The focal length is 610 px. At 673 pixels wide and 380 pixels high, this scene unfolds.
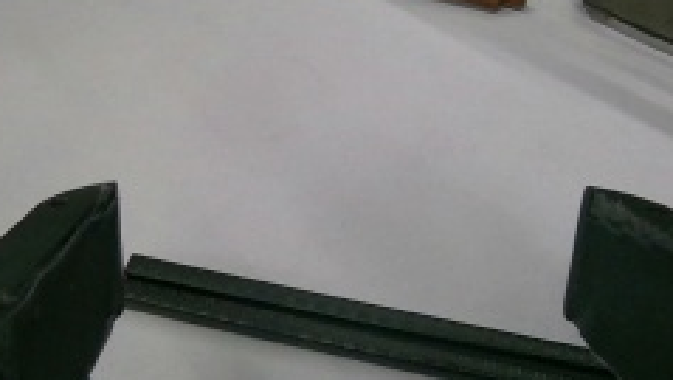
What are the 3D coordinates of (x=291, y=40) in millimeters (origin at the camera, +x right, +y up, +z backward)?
(-16, 52, -213)

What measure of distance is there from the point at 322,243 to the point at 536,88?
83 mm

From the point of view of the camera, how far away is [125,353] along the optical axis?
142mm

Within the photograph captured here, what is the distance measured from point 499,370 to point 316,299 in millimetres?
43

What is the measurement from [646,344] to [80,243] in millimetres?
74

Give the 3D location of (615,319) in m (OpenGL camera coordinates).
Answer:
(0.039, -0.018, -0.090)

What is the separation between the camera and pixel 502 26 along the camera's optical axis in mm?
208

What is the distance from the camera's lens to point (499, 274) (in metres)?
0.150

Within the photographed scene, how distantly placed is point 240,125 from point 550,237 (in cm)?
9.4

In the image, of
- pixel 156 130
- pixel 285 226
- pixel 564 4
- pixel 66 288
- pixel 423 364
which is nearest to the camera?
pixel 66 288

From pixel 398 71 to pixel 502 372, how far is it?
0.102m

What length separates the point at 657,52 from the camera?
19.5 cm

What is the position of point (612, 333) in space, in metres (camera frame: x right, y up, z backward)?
(0.039, -0.020, -0.091)

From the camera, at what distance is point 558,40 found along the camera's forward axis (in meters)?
0.202

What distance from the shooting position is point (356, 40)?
21.0 cm

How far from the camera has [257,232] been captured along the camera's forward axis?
6.39 inches

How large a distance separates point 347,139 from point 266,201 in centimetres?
3.2

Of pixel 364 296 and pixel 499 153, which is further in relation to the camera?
pixel 499 153

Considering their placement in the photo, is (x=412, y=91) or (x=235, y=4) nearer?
(x=412, y=91)

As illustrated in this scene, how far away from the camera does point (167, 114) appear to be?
19.3cm

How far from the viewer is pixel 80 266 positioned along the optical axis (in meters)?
0.076

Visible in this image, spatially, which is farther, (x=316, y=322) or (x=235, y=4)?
(x=235, y=4)

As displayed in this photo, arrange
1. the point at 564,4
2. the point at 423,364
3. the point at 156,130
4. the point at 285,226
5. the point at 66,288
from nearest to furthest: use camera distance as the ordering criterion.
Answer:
the point at 66,288 → the point at 423,364 → the point at 285,226 → the point at 156,130 → the point at 564,4
